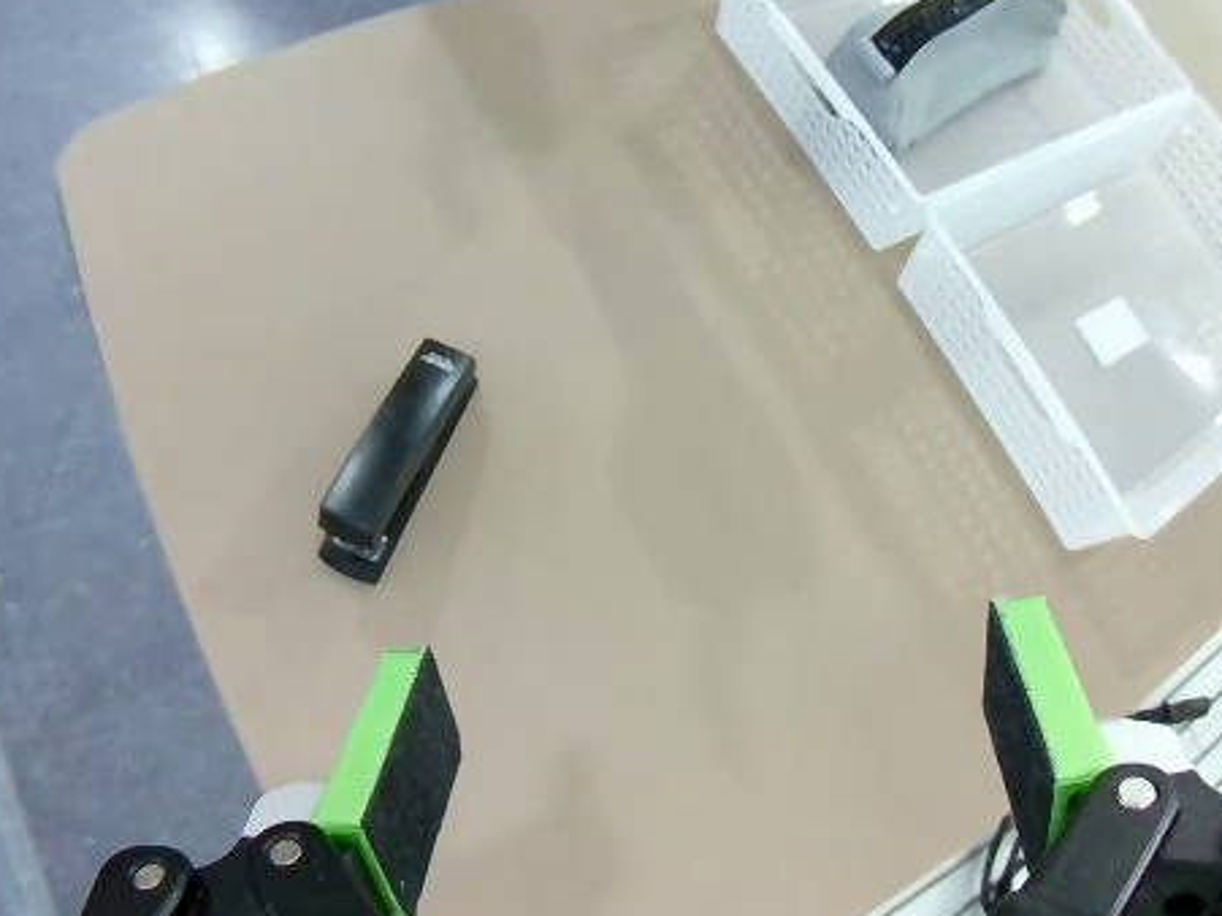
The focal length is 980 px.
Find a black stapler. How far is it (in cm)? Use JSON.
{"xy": [399, 462], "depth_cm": 43.6}
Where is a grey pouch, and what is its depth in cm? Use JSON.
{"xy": [965, 47], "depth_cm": 59.9}
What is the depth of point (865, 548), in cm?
50.9
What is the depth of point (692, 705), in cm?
46.3
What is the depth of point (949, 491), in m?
0.530
